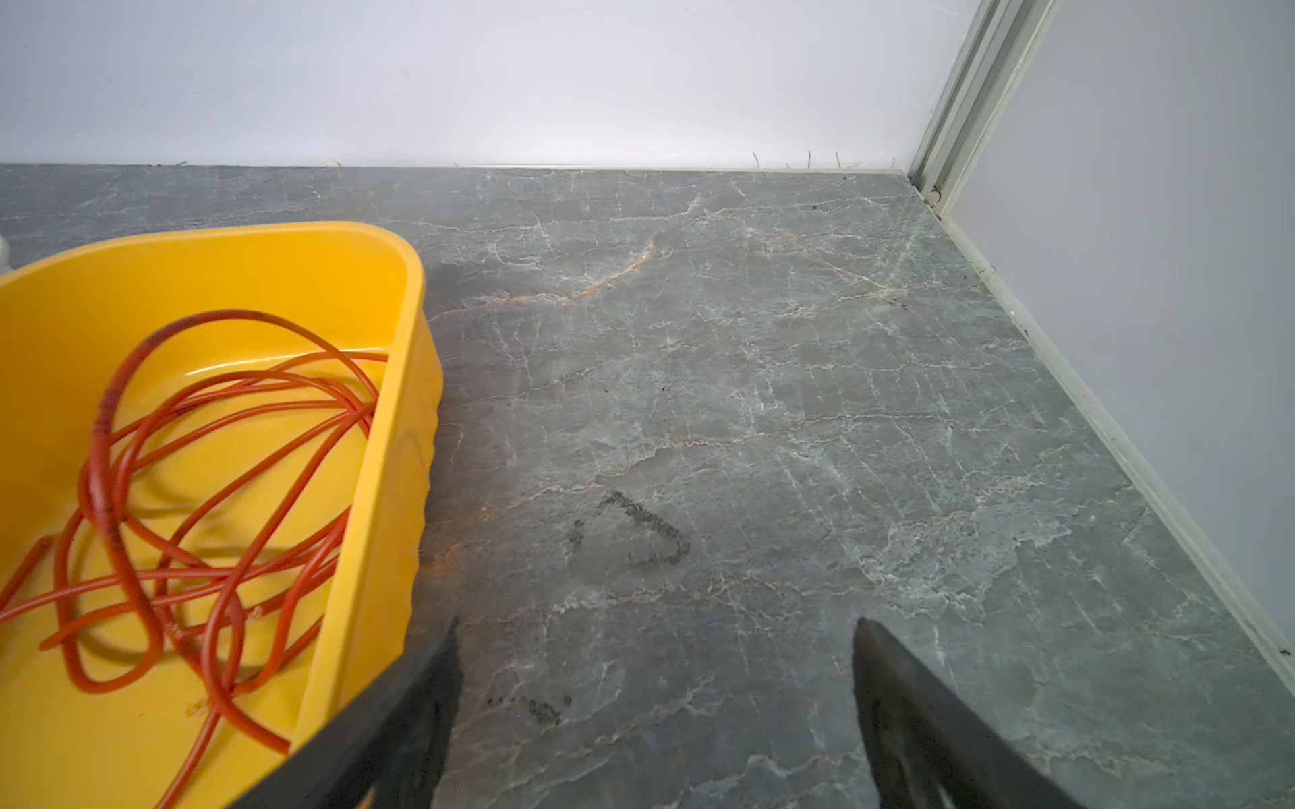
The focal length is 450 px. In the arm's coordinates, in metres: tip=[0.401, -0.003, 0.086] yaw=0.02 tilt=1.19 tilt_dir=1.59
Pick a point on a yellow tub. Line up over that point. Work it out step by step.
Yellow tub: pixel (348, 257)
Spot straight below the gripper: (649, 709)
Error right in the picture ≈ -0.134 m
Error up in the picture ≈ 0.152 m
Picture right, in the arm's axes = (cos(yaw), sin(yaw)) = (cos(0.02), sin(0.02)) = (1.000, 0.020)
Picture up, in the arm's axes = (-sin(yaw), cos(yaw)) = (-0.020, 1.000)
Move = error right × picture right + error up × picture up = -0.134 × (1.000, 0.020) + 0.152 × (-0.020, 1.000) = (-0.137, 0.149) m
New position = tip + move = (0.401, -0.003) + (-0.137, 0.149) = (0.264, 0.146) m
Length of the move = √((-0.137)² + 0.149²) = 0.202 m
Lined up before moving (within 0.02 m)? 0.202 ≥ 0.02, so no
